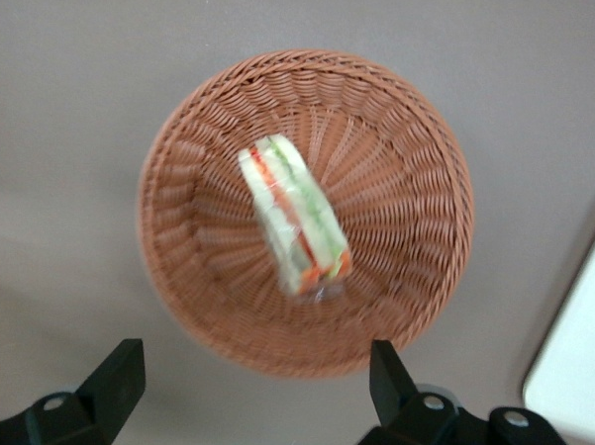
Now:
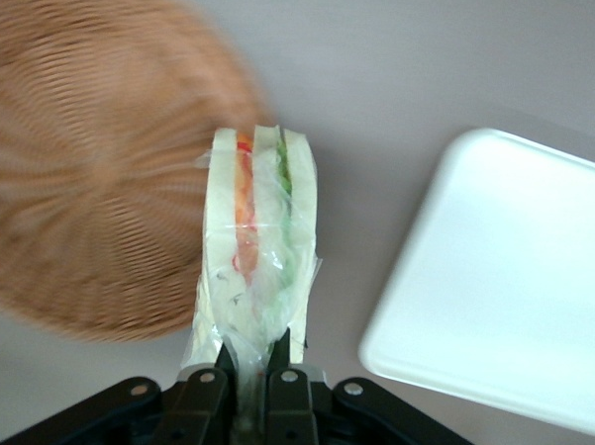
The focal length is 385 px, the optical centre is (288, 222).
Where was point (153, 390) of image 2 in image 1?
on the gripper
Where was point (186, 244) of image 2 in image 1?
[364, 287]
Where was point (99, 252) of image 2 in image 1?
[283, 294]
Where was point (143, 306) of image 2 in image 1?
[326, 344]
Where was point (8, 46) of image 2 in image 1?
[239, 119]
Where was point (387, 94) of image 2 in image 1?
[554, 152]
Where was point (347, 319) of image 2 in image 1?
[506, 362]
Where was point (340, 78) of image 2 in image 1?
[511, 140]
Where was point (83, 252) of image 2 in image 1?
[269, 294]
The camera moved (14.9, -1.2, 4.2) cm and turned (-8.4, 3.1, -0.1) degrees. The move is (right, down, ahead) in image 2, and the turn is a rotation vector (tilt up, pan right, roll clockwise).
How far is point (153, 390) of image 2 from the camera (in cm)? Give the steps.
Match in image 1: it moves with the camera, so can't triangulate
Estimated depth ≈ 11.0 cm
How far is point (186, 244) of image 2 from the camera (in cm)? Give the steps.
Match in image 1: (364, 287)
Lens distortion: small
Corrected for the turn = (364, 287) rotated by (8.4, -3.1, 0.1) degrees = (342, 230)
Shift in x = 342 − 186 = 156 px
Pixels from centre = 342 − 288 = 54 px
Depth = (focal length × move right − pixels from centre × move ahead) ÷ shift = (385 × 14.9 − 54 × 4.2) ÷ 156 = (5736.5 − 226.8) ÷ 156 = 5509.7 ÷ 156 = 35.3 cm
